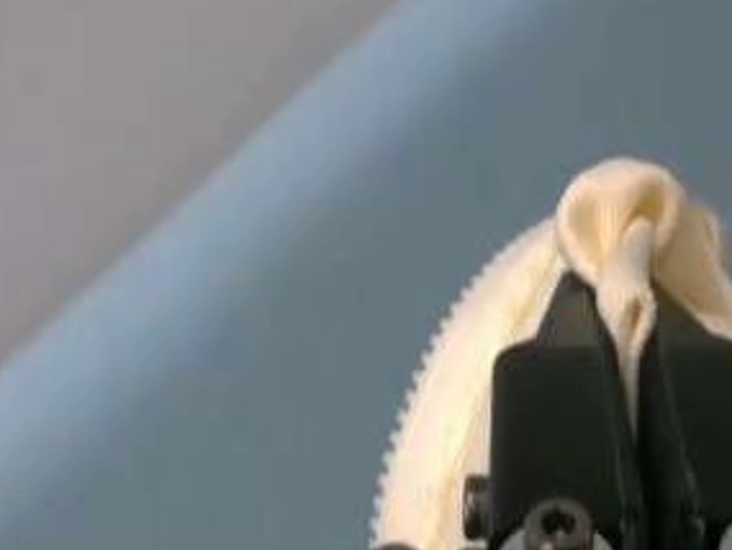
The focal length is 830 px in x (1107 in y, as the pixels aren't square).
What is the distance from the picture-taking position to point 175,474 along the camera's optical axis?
0.48m

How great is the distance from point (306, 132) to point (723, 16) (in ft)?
0.86

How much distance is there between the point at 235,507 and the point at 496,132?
21.8cm

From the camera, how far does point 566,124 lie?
0.49 meters

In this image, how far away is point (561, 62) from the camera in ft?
1.59

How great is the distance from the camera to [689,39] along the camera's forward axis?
0.50 meters

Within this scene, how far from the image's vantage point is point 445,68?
0.48m

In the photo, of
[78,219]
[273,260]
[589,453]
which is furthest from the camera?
[78,219]

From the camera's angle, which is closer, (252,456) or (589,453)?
(589,453)

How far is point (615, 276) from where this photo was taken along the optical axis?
0.13 meters

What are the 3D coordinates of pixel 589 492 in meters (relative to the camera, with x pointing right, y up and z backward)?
(0.026, -0.019, -0.095)

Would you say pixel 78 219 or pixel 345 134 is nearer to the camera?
pixel 345 134

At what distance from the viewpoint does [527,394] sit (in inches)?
4.31

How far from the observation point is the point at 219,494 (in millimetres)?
483

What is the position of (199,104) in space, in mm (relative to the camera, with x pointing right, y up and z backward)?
(-107, 85, -595)

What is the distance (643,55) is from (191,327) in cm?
28.7

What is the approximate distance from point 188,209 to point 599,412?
0.42 metres

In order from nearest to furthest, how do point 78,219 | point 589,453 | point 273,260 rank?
point 589,453, point 273,260, point 78,219

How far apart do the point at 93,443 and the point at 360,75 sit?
0.21 meters

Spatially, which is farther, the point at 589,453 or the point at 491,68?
the point at 491,68

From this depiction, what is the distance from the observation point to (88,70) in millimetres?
577

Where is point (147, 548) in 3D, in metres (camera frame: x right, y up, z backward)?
(-0.116, -0.112, -0.480)

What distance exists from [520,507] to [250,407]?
395 mm
